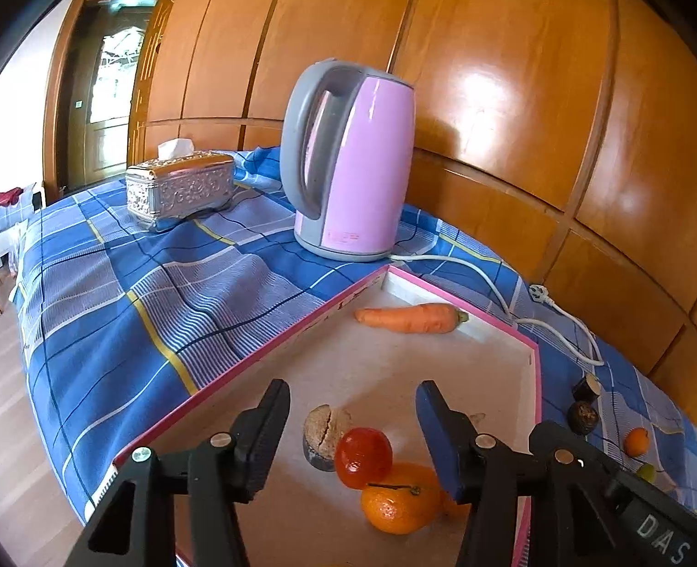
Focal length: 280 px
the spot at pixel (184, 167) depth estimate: 35 centimeters
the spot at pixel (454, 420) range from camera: 8 centimeters
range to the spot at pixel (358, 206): 32 centimeters
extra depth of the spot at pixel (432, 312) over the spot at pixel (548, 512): 21 centimeters
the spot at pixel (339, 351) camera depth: 22 centimeters
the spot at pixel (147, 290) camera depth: 22 centimeters
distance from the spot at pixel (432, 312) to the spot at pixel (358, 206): 15 centimeters
